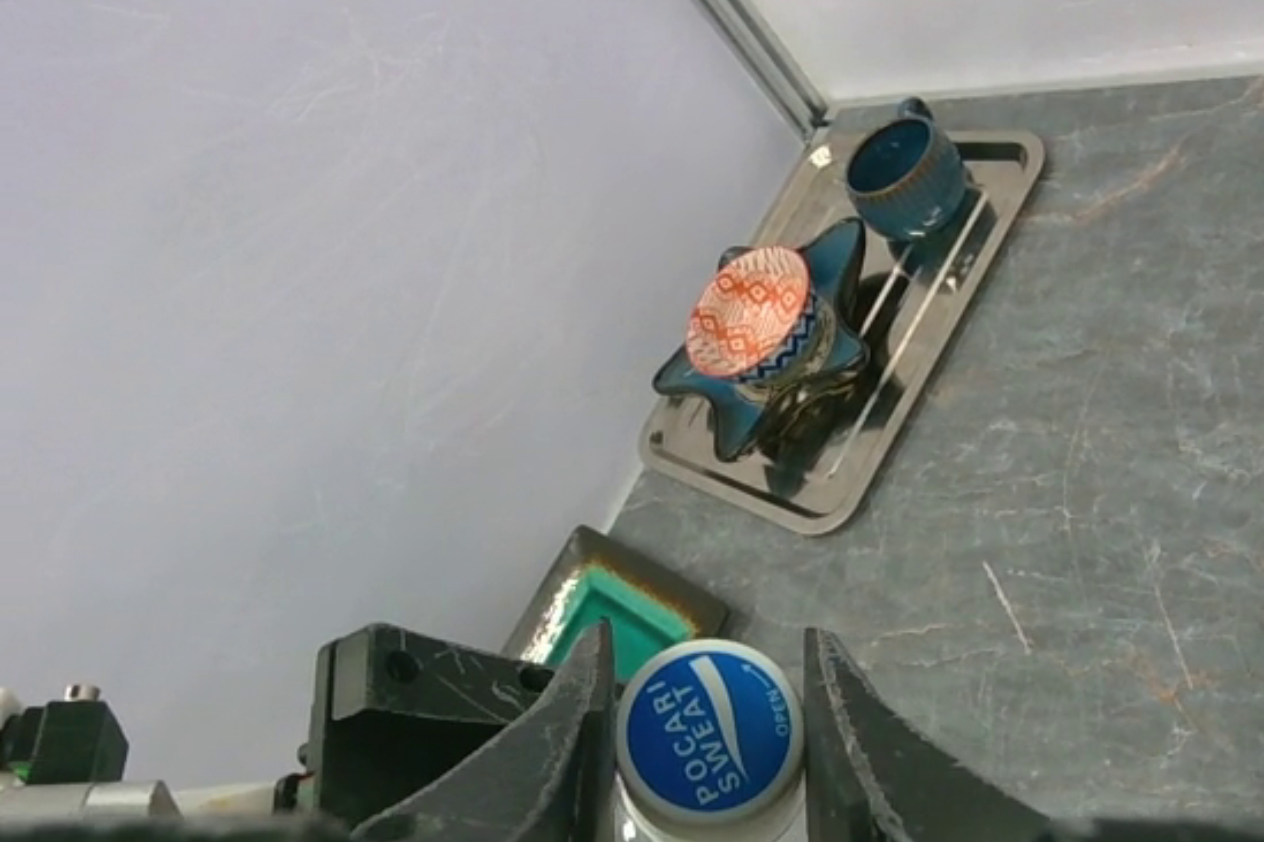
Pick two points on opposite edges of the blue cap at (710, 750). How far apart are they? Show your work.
Real size ≈ 2.7 cm
Endpoints: (710, 640), (710, 824)
Size in the image = 824 − 640 = 184 px
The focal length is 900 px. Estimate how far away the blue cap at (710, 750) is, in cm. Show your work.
Depth = focal length × real size ÷ size in the image = 900 × 2.7 ÷ 184 = 13.2 cm
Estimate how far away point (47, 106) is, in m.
0.532
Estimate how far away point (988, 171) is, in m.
0.690
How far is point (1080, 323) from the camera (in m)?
0.589
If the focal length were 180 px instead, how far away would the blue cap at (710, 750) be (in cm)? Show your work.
Depth = focal length × real size ÷ size in the image = 180 × 2.7 ÷ 184 = 2.6 cm
